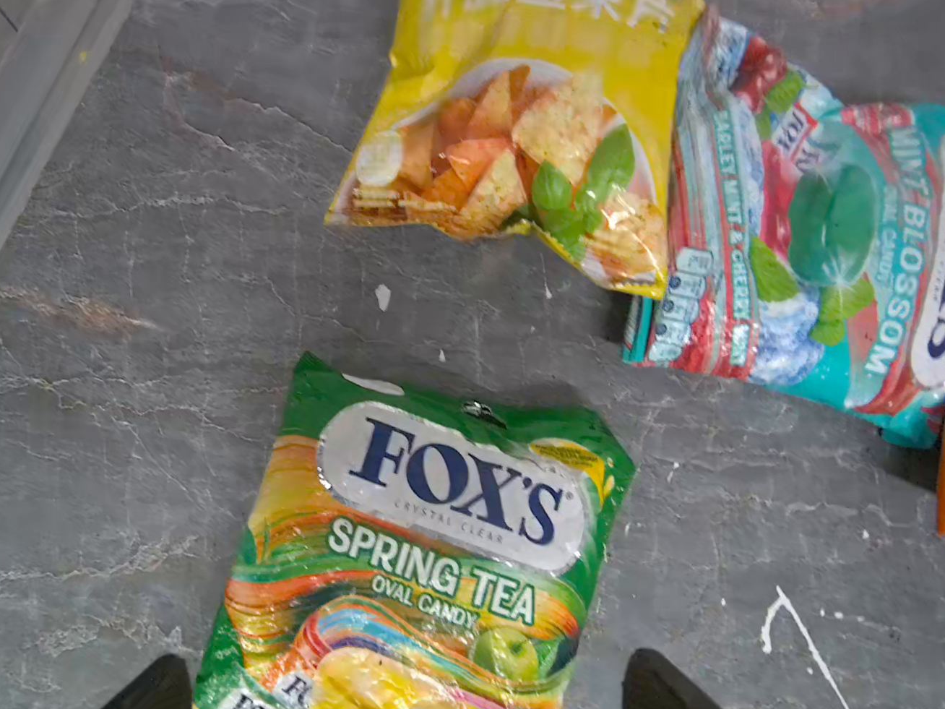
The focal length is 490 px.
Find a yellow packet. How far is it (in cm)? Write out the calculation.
Pixel: (518, 132)
Edges: (384, 89), (669, 146)
Size in pixels = √((669 - 384)² + (146 - 89)²) = 291 px
Physical size ≈ 10.7 cm
Distance = focal length · physical size / size in pixels = 490 · 10.7 / 291 = 18.0 cm
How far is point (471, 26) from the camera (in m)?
0.174
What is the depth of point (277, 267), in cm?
20.5
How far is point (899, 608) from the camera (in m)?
0.203
